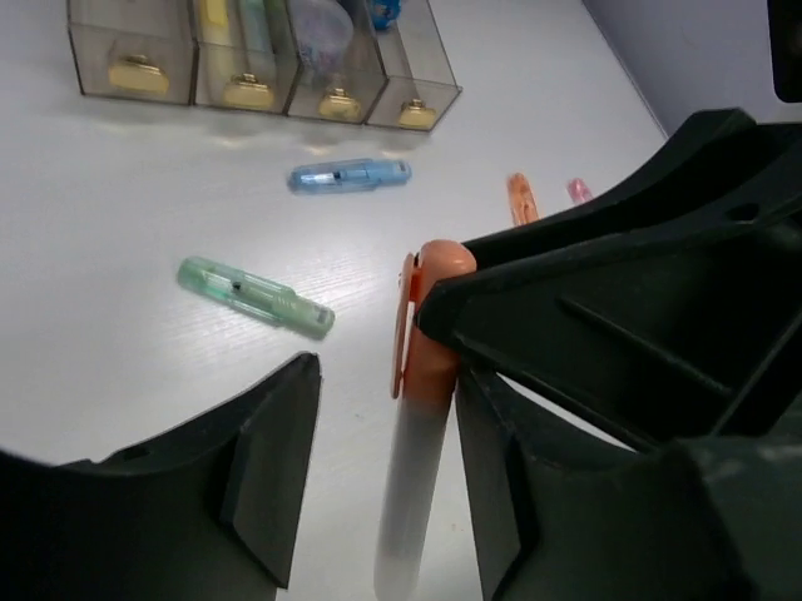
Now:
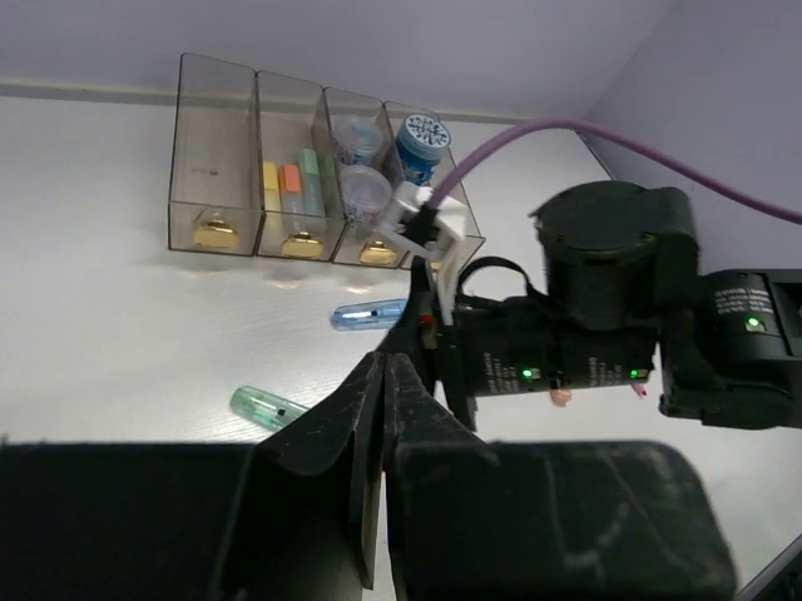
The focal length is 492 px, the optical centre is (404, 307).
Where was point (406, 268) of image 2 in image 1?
[372, 124]
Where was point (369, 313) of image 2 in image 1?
[331, 175]
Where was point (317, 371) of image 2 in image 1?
[275, 240]
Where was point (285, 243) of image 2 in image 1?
[227, 88]
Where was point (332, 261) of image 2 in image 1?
[286, 113]
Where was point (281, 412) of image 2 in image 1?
[236, 285]
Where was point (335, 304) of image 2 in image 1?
[291, 164]
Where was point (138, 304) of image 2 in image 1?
[51, 162]
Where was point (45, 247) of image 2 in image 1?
out of view
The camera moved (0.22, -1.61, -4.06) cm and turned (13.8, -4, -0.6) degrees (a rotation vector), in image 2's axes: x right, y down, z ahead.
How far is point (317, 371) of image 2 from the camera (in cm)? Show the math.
Same point in image 1: (275, 240)
Lens distortion: small
Without the rotation = (275, 240) rotated by (-13.8, 4, 0.6) degrees = (312, 358)
Disparity in y = 358 - 371 = -13 px
Pixels from centre = 358 - 307 = 51 px
Depth = (focal length * move down - pixels from centre * move ahead) / disparity = (492 * (-1.61) - 51 * (-4.06)) / (-13) = (-792.12 - (-207.06)) / (-13) = -585.06 / (-13) = 45.0 cm
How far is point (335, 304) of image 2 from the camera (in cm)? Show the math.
Same point in image 1: (291, 164)
Lens distortion: small
Without the rotation = (291, 164) rotated by (-13.8, 4, 0.6) degrees = (331, 286)
Disparity in y = 286 - 304 = -18 px
Pixels from centre = 286 - 307 = -21 px
Depth = (focal length * move down - pixels from centre * move ahead) / disparity = (492 * (-1.61) - (-21) * (-4.06)) / (-18) = (-792.12 - 85.26) / (-18) = -877.38 / (-18) = 48.7 cm
